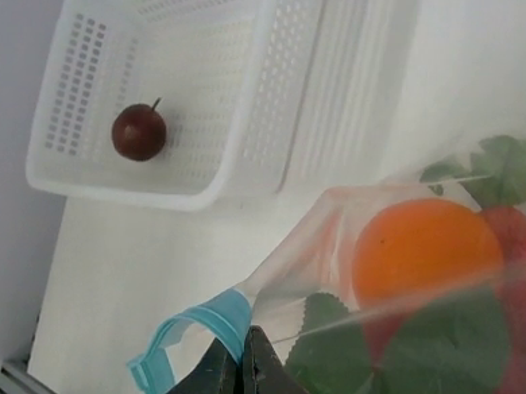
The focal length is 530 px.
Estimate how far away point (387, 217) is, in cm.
26.3
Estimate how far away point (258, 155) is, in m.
0.429
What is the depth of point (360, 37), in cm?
45.0
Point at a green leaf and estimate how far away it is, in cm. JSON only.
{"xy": [445, 359], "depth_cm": 22.6}
